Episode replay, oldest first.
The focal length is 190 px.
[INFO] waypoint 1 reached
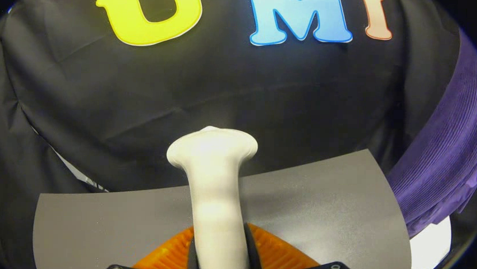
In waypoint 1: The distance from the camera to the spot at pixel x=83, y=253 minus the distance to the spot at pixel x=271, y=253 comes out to 0.026 metres.
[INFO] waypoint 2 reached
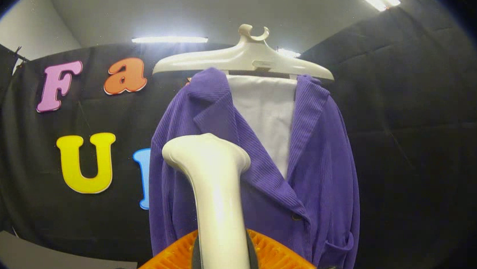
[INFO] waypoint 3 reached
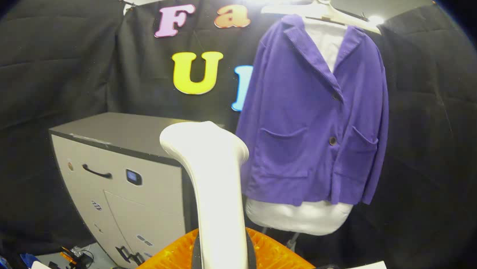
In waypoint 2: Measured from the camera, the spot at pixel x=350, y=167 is 0.325 metres away.
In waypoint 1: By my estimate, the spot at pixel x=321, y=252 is 0.125 metres from the camera.
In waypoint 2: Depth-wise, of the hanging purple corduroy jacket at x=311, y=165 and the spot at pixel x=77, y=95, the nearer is the hanging purple corduroy jacket at x=311, y=165.
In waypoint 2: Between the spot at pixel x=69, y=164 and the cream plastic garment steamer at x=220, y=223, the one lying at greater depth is the spot at pixel x=69, y=164.
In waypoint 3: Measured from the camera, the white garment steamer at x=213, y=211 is 0.118 metres away.
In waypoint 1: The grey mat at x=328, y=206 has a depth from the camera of 0.160 metres.
